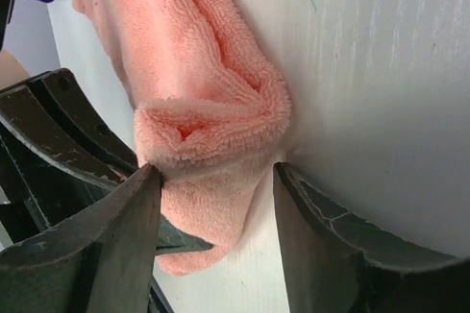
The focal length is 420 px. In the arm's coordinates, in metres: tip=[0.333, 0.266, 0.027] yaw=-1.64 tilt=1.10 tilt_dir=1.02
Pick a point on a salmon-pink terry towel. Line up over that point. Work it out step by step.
Salmon-pink terry towel: at (200, 84)
Where the gripper would land: (222, 168)
Error right in the picture: about -0.017 m
Error up in the picture: about 0.028 m
Picture right, in the arm's axes = (cos(yaw), sin(yaw)) = (cos(-1.64), sin(-1.64)) = (-0.069, -0.998)
Picture up, in the arm's axes = (-sin(yaw), cos(yaw)) = (0.998, -0.069)
Move = error right * picture right + error up * picture up = -0.017 * (-0.069, -0.998) + 0.028 * (0.998, -0.069) = (0.029, 0.015) m
Target = tip + move = (0.333, 0.266) + (0.029, 0.015) = (0.362, 0.281) m
Length of the move = sqrt(0.029^2 + 0.015^2) = 0.033 m
Lined up to begin with (within 0.02 m)? 0.033 >= 0.02, so no
